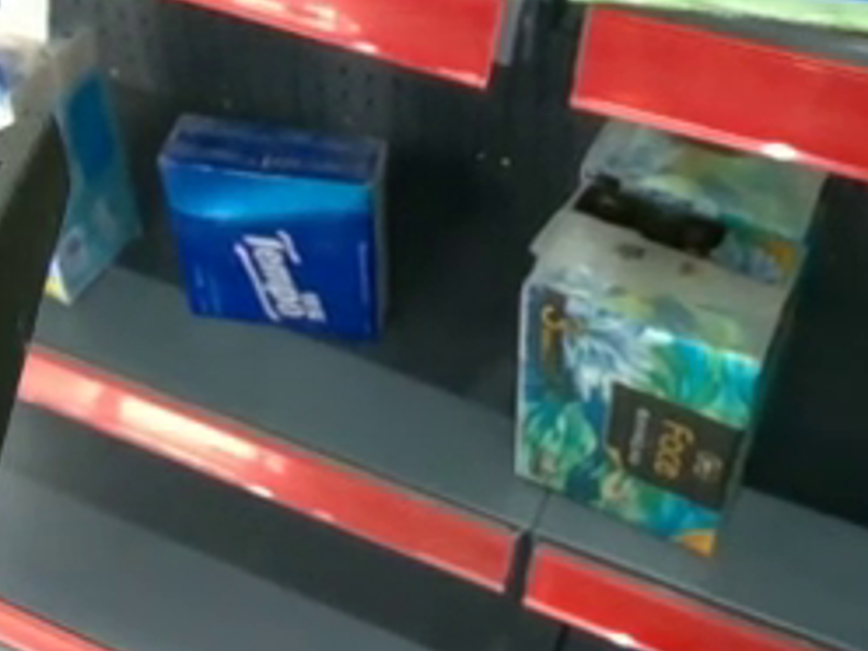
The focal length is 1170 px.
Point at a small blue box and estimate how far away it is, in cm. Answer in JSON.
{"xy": [274, 229], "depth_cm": 76.0}
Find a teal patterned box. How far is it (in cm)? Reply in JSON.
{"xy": [670, 351], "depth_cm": 59.6}
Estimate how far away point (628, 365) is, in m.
0.619
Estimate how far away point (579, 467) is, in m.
0.702
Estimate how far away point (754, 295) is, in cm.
59.8
